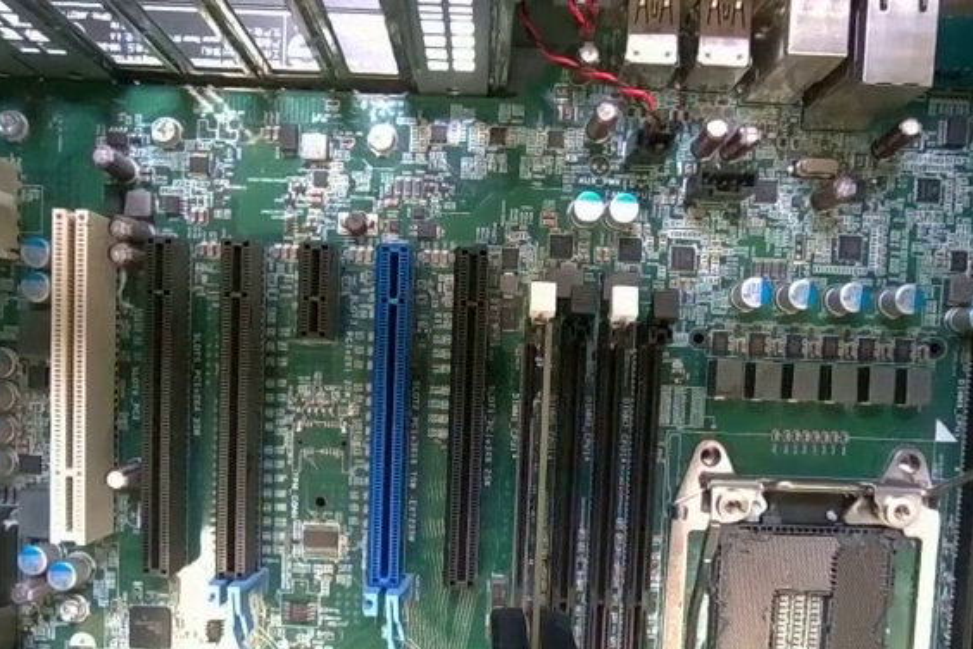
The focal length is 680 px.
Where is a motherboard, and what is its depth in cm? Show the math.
Pixel: (404, 366)
Edge pixels: (10, 448), (964, 430)
Apparent size = √((964 − 10)² + (448 − 430)²) = 954 px
Real size ≈ 26.4 cm
Depth = focal length × real size / apparent size = 680 × 26.4 / 954 = 18.8 cm
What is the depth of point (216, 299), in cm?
18.5
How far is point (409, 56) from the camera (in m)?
0.162
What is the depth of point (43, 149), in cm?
18.2
